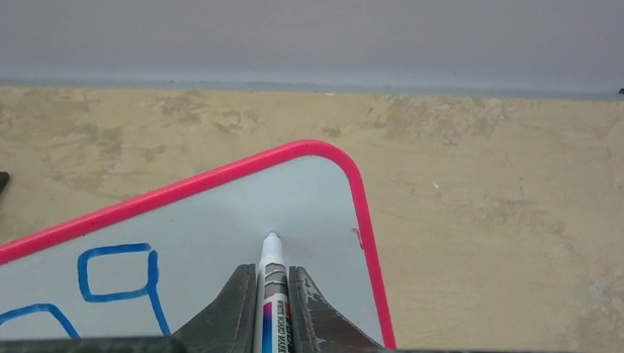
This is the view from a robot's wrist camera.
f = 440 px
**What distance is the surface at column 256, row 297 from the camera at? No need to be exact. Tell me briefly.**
Looks like 12 cm.

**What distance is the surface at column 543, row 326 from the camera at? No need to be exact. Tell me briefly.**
Looks like 38 cm.

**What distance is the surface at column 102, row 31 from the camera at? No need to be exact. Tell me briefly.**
Looks like 57 cm.

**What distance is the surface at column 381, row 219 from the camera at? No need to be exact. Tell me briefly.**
Looks like 45 cm.

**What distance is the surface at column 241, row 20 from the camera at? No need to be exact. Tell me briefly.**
Looks like 55 cm.

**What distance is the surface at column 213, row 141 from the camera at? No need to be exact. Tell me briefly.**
Looks like 53 cm.

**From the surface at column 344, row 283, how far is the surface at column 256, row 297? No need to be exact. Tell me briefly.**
Estimated: 9 cm.

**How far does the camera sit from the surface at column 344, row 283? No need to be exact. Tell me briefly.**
20 cm or so.

